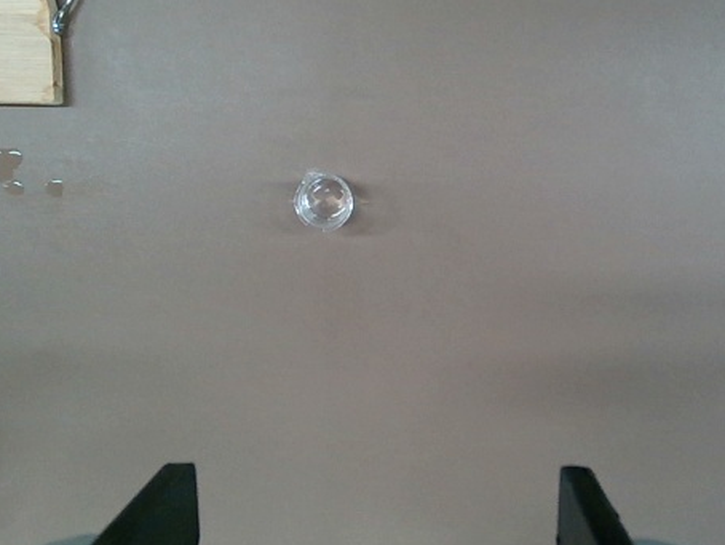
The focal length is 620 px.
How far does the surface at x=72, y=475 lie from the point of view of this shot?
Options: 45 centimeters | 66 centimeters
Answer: 66 centimeters
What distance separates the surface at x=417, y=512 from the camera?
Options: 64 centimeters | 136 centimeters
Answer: 64 centimeters
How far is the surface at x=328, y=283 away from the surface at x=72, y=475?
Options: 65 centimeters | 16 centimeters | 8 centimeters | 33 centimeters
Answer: 33 centimeters
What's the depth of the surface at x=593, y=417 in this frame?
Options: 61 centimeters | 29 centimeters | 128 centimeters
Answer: 61 centimeters
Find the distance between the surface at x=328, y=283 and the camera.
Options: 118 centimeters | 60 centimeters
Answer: 60 centimeters
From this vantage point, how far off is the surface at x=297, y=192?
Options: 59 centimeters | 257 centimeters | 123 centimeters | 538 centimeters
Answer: 59 centimeters
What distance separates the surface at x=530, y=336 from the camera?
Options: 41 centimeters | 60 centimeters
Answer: 60 centimeters
